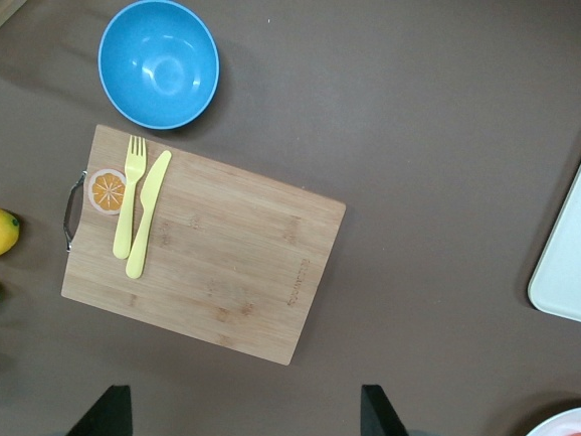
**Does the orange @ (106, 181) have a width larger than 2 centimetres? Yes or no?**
Yes.

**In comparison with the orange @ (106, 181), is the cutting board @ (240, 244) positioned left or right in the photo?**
right

